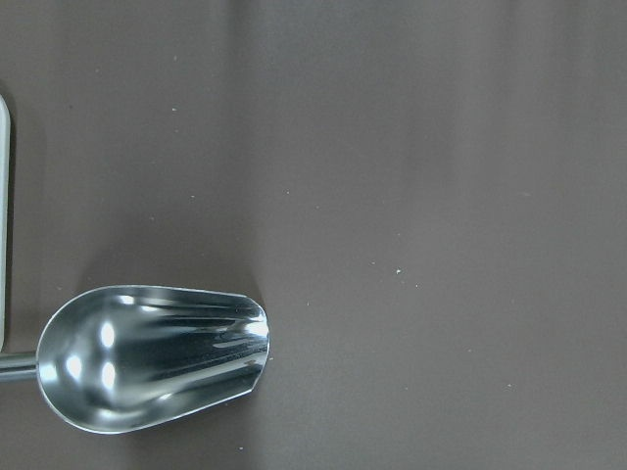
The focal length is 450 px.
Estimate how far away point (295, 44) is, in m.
0.330
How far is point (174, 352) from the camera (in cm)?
31.8
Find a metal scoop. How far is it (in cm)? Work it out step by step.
Position in the image: (148, 356)
Endpoints: (134, 286), (134, 430)
Size in the image = 430 - 286 = 144 px
Actual size ≈ 9.7 cm
Depth = focal length · actual size / size in the image = 450 · 9.7 / 144 = 30.3 cm
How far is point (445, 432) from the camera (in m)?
0.343
